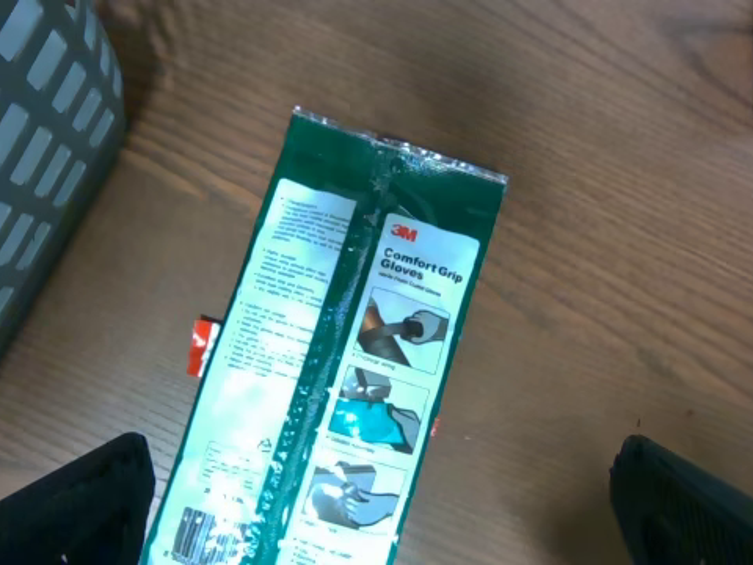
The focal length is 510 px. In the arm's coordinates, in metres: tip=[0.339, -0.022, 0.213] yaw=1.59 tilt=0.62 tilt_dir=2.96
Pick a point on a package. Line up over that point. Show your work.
Package: pixel (342, 346)
Going straight down, the gripper lands at: (325, 395)
Gap right in the picture ≈ 0.010 m
Gap up in the picture ≈ 0.028 m
Picture right, in the arm's axes = (cos(yaw), sin(yaw)) = (cos(1.59), sin(1.59)) = (-0.019, 1.000)
Picture up, in the arm's axes = (-sin(yaw), cos(yaw)) = (-1.000, -0.019)
Move = gap right × picture right + gap up × picture up = 0.010 × (-0.019, 1.000) + 0.028 × (-1.000, -0.019) = (-0.028, 0.009) m
Target = tip + move = (0.339, -0.022) + (-0.028, 0.009) = (0.311, -0.013) m
Distance to move = √((-0.028)² + 0.009²) = 0.029 m
Lined up before the move (within 0.02 m)? 0.029 ≥ 0.02, so no
